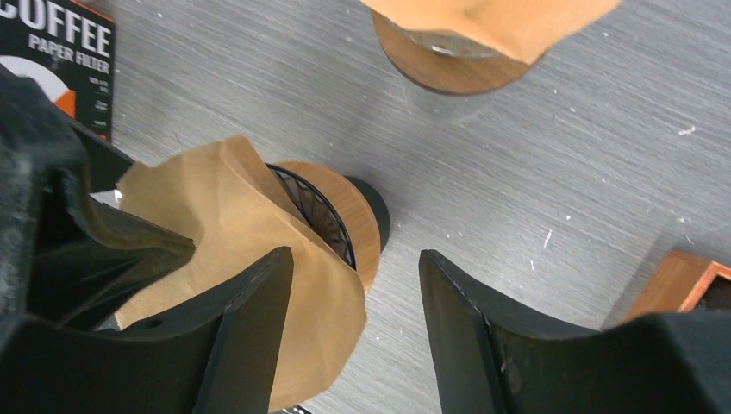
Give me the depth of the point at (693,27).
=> About 29.2 cm.
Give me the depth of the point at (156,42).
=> About 37.2 cm.
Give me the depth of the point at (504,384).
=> About 6.4 cm.
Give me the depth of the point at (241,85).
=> About 36.1 cm.
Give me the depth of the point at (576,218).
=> About 32.1 cm.
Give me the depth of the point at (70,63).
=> About 33.3 cm.
